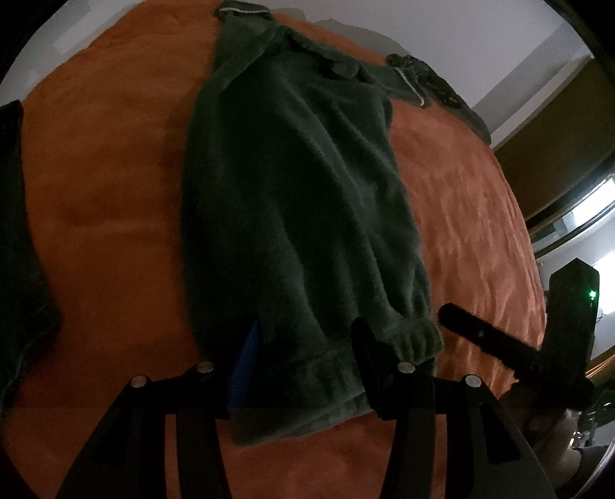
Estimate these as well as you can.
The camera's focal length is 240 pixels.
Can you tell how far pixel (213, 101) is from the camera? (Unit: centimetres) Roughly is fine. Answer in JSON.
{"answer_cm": 19}
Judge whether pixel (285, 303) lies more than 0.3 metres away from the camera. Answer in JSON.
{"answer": false}
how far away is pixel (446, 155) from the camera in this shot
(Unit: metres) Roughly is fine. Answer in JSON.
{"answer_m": 0.44}
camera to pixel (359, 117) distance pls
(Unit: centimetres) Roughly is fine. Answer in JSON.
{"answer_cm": 27}
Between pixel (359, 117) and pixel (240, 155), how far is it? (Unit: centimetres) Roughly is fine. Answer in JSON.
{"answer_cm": 18}
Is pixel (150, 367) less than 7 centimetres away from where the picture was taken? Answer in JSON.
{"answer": false}
